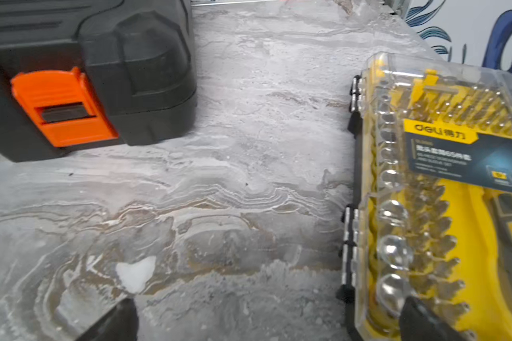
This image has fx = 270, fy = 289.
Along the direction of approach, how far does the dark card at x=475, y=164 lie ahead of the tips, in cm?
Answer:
About 8.6 cm
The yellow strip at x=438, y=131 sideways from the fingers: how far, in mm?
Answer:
111 mm right
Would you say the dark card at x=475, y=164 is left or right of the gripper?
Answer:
Right
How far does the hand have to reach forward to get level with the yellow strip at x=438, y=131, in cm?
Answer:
About 10.9 cm
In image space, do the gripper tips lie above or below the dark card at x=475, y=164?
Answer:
Below
